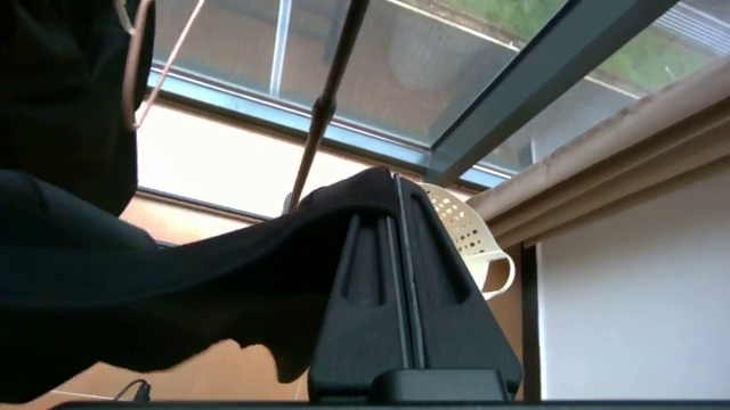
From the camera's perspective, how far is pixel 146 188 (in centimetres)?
113.0

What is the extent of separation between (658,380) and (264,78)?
4.715ft

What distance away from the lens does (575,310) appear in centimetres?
114.8

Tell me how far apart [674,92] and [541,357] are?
2.829ft

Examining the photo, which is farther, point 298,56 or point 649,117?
point 298,56

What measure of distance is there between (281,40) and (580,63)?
847 mm

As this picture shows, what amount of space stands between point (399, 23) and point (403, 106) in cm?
33.5

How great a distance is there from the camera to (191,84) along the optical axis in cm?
128.8

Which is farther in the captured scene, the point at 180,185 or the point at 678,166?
the point at 180,185

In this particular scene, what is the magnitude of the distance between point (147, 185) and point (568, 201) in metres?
1.26

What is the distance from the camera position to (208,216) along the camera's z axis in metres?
1.17

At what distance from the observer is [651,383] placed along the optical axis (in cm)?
88.5

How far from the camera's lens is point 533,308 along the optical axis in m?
1.31

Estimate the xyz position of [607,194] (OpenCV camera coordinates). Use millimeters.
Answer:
(666, -26, 1009)

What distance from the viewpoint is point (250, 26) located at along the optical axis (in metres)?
1.13

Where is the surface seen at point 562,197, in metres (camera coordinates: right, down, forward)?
(0.571, -0.018, 1.061)

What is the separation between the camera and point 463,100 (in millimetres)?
1272

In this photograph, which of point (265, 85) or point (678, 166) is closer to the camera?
point (678, 166)

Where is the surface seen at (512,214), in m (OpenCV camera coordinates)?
(0.495, 0.035, 1.230)

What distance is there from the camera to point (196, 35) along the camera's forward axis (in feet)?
3.84

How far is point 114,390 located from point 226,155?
0.74 m
